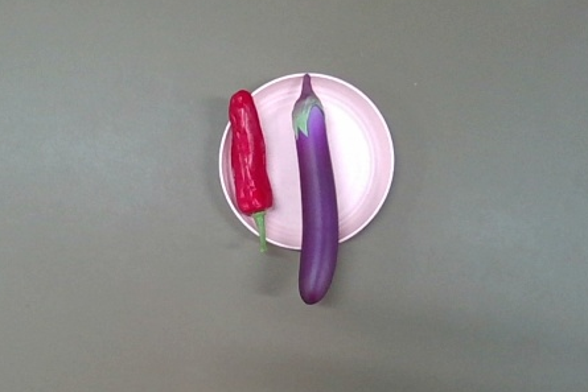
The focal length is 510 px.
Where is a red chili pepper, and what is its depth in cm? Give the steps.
Position in the image: (254, 194)
Opposite edges: (238, 92), (262, 251)
Size in pixels = √((262 - 238)² + (251 - 92)²) = 161 px
True size ≈ 17.8 cm
Distance = focal length · true size / size in pixels = 510 · 17.8 / 161 = 56.4 cm
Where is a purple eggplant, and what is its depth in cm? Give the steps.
Position in the image: (319, 260)
Opposite edges: (312, 90), (320, 299)
Size in pixels = √((320 - 312)² + (299 - 90)²) = 209 px
True size ≈ 23.2 cm
Distance = focal length · true size / size in pixels = 510 · 23.2 / 209 = 56.6 cm
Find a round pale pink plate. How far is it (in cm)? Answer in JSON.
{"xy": [360, 135], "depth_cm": 59.2}
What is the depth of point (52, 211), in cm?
62.4
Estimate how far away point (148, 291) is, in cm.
62.9
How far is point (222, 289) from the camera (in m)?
0.626
